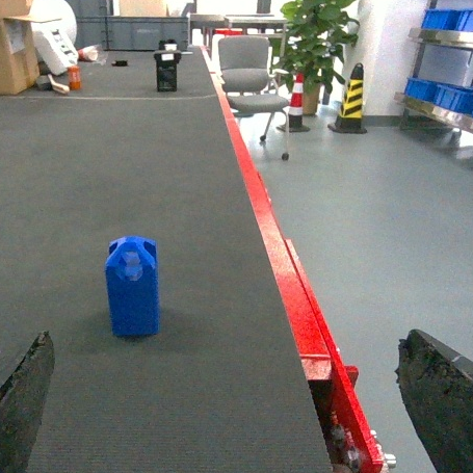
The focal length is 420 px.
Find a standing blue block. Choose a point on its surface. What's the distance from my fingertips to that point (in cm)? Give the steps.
Where the fingertips would meet: at (219, 336), depth ~ 10.1 cm
Standing blue block: at (133, 287), depth ~ 37.9 cm
Ahead = object depth - fingertip depth = 37.9 - 10.1 = 27.8 cm
Right of the fingertips ~ -5.3 cm
Down from the fingertips ~ 1.8 cm
Distance = sqrt(ahead**2 + right**2 + down**2) = sqrt(27.8**2 + (-5.3)**2 + 1.8**2) = 28.4 cm
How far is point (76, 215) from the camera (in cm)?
65.7
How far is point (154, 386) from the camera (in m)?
0.358
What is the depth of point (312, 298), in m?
0.454
